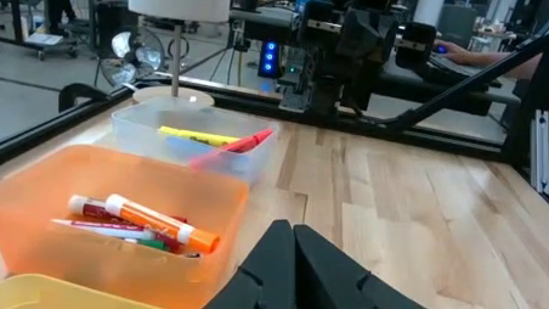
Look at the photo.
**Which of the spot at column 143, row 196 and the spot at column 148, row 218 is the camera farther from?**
spot at column 143, row 196

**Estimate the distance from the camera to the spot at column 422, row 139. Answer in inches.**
28.1

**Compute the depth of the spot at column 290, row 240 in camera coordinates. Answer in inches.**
3.6

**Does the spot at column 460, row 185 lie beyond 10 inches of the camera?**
yes

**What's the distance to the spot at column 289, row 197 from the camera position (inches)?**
18.7

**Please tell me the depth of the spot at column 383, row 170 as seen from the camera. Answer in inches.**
22.9

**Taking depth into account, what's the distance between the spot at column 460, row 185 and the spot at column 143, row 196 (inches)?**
17.5

